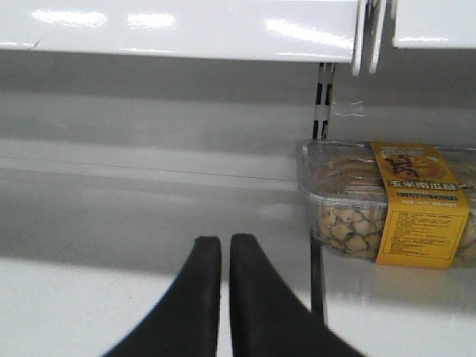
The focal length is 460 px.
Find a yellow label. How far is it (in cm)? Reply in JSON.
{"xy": [428, 207], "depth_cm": 43.5}
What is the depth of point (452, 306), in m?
0.438
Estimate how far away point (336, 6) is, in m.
0.208
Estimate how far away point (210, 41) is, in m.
0.221
